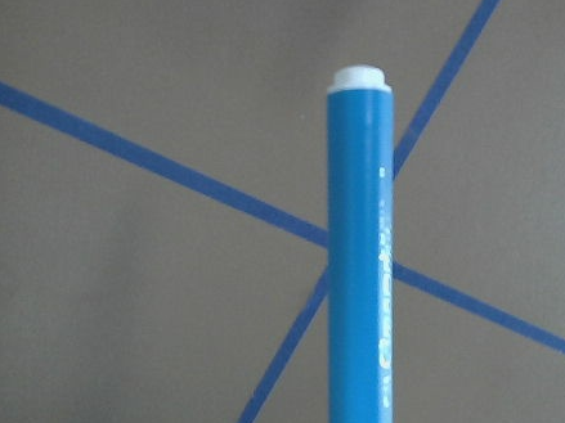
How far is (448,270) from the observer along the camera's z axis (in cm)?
39.4

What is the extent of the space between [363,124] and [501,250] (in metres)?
0.308

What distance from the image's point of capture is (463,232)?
1.267ft

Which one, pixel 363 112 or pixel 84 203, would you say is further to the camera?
pixel 84 203

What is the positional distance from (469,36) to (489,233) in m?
0.131

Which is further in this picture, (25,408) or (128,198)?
(25,408)

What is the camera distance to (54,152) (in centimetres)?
30.4

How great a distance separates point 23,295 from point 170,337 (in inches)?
3.32

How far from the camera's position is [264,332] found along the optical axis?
0.372 meters

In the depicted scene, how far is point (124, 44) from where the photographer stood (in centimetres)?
29.5

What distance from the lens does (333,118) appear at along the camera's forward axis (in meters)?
0.129

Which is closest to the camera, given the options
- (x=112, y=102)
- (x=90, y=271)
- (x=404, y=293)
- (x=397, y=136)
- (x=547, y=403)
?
(x=112, y=102)

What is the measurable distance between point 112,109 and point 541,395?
381mm

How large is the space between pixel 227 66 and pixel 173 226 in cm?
9.3

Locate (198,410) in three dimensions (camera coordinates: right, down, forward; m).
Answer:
(-0.053, 0.126, 0.378)

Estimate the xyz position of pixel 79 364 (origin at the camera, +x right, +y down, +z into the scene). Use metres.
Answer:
(-0.117, 0.088, 0.346)

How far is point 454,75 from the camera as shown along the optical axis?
1.139ft

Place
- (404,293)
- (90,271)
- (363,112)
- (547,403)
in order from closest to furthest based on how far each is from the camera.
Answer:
(363,112), (90,271), (404,293), (547,403)

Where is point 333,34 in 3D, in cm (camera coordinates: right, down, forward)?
(2.8, -9.6, 32.1)

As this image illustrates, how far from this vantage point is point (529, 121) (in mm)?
372

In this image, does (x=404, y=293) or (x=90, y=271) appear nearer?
(x=90, y=271)

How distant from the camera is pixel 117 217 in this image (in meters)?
0.324
